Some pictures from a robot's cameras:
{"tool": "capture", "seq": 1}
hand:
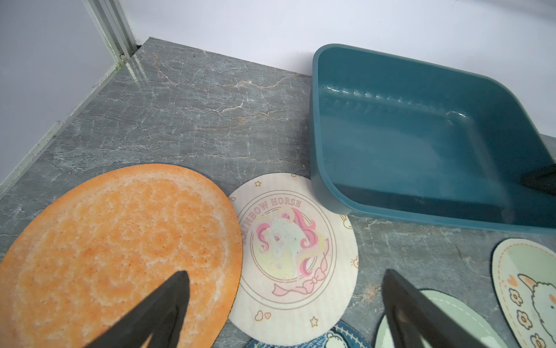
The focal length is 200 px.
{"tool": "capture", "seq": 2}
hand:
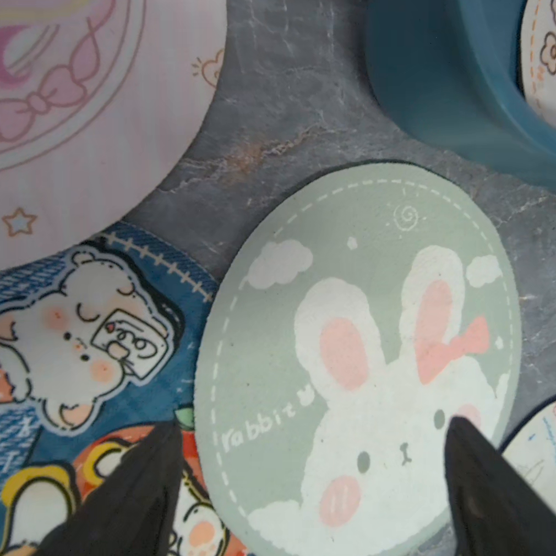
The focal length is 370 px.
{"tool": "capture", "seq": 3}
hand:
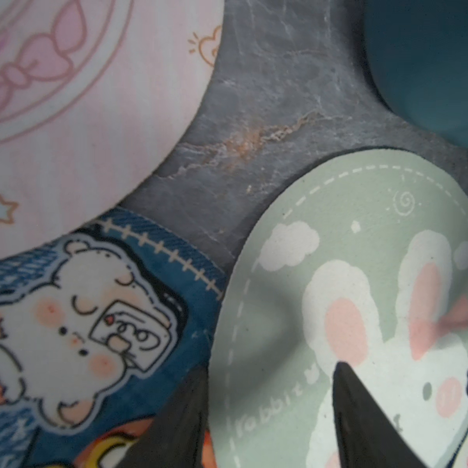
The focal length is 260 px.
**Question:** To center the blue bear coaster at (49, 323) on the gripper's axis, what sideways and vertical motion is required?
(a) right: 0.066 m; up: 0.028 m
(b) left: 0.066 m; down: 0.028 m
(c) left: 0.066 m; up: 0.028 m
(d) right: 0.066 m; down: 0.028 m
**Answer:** c

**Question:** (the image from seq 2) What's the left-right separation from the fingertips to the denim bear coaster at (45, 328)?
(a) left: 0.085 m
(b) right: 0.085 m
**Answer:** a

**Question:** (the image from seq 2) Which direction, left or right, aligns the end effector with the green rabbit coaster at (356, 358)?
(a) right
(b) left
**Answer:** a

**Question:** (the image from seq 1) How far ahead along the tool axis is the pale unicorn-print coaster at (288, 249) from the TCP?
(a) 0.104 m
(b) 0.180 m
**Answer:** a

